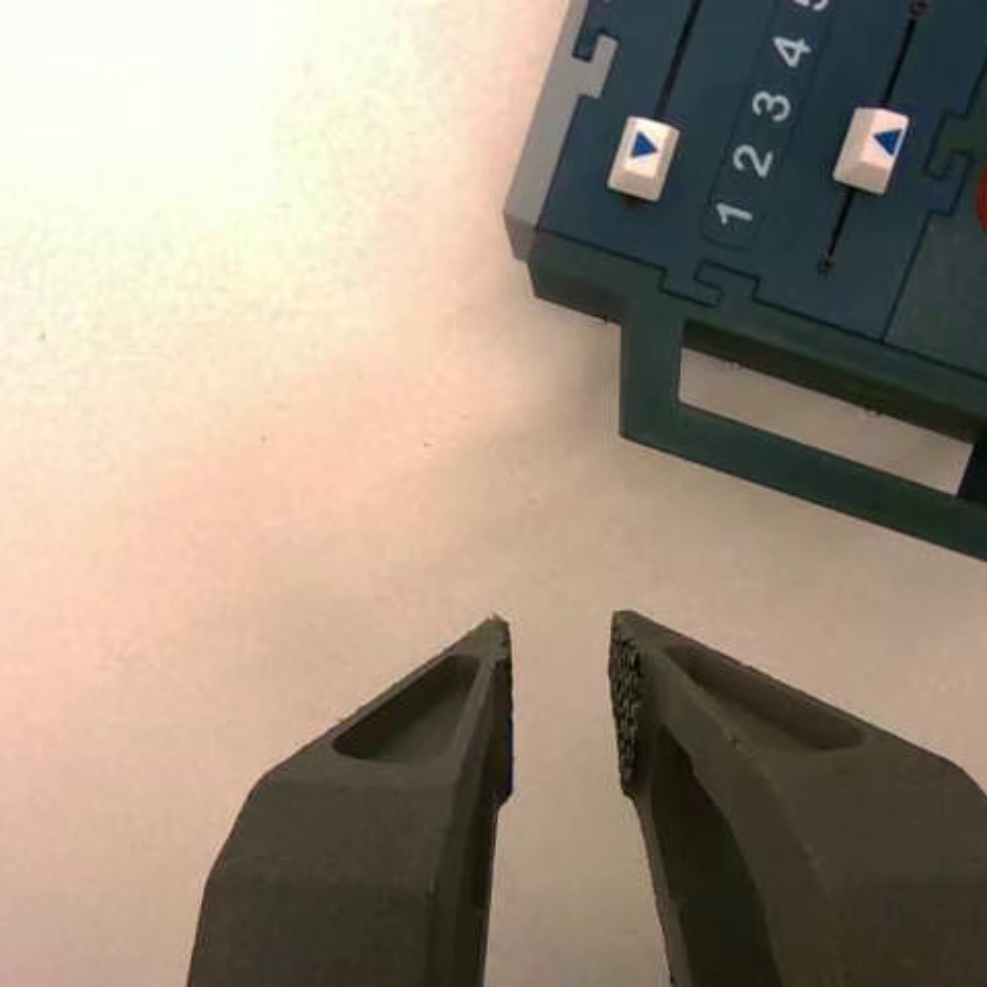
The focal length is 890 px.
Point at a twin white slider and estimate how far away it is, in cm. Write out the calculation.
Pixel: (642, 157)
Edge pixels: (630, 197), (655, 123)
Size in pixels = sqrt((655 - 630)^2 + (197 - 123)^2) = 78 px
True size ≈ 1.9 cm
Distance from the camera = focal length * true size / size in pixels = 890 * 1.9 / 78 = 21.7 cm
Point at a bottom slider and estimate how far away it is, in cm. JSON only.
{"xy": [874, 149], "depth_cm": 22.5}
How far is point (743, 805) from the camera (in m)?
0.09
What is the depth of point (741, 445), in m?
0.25
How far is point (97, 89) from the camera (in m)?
0.34
